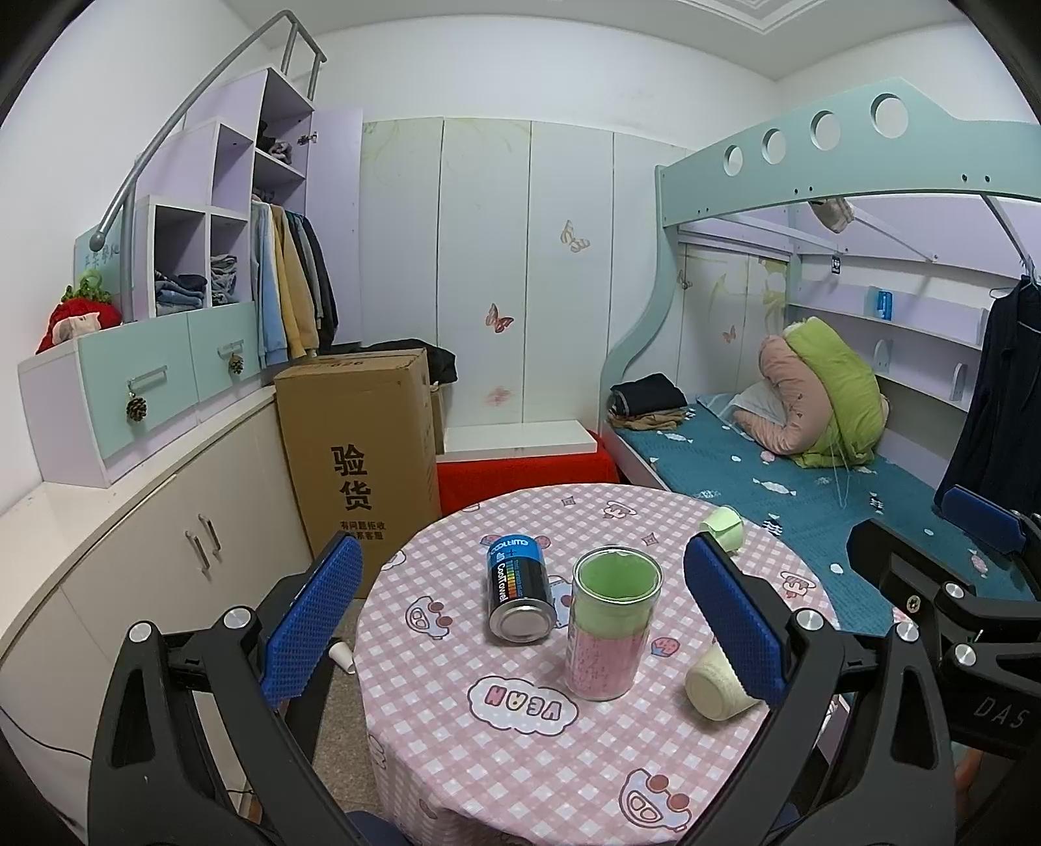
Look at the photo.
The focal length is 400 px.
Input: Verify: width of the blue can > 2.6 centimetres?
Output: Yes.
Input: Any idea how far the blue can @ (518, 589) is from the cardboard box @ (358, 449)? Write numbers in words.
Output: Ninety-one centimetres.
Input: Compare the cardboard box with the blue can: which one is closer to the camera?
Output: The blue can.
